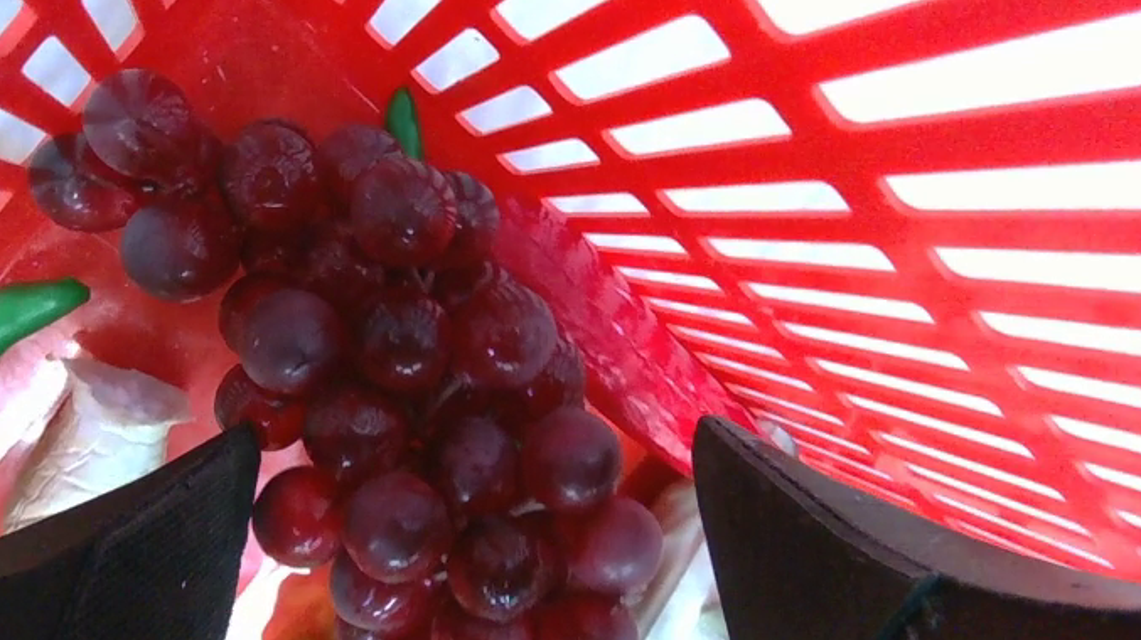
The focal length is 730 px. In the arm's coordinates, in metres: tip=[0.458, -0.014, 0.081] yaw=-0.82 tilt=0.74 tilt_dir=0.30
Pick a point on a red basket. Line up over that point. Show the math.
Red basket: pixel (833, 128)
Where the gripper would land: (480, 434)
Error right in the image ≈ 0.028 m
Error up in the image ≈ 0.058 m
Image right, in the arm's axes = (cos(yaw), sin(yaw)) = (cos(-0.82), sin(-0.82)) = (0.682, -0.731)
Image up, in the arm's axes = (-sin(yaw), cos(yaw)) = (0.731, 0.682)
Move = error right × image right + error up × image up = 0.028 × (0.682, -0.731) + 0.058 × (0.731, 0.682) = (0.061, 0.019) m
Goal = tip + move = (0.458, -0.014) + (0.061, 0.019) = (0.519, 0.005) m
Distance to move = √(0.061² + 0.019²) = 0.064 m
Already lined up (within 0.02 m)? 0.064 ≥ 0.02, so no
